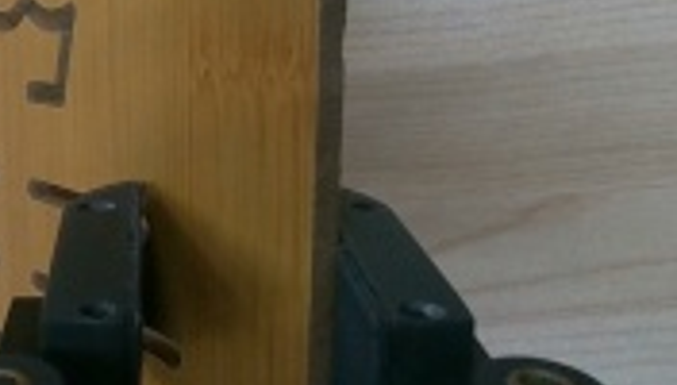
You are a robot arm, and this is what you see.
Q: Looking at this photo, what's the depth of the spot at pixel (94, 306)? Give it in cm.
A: ~7.4 centimeters
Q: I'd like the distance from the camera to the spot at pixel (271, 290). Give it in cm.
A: ~8.5 centimeters
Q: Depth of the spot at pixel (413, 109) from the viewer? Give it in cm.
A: ~17.6 centimeters
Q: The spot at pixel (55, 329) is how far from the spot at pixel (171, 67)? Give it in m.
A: ~0.033 meters
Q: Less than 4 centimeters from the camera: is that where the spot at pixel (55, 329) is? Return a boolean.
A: False
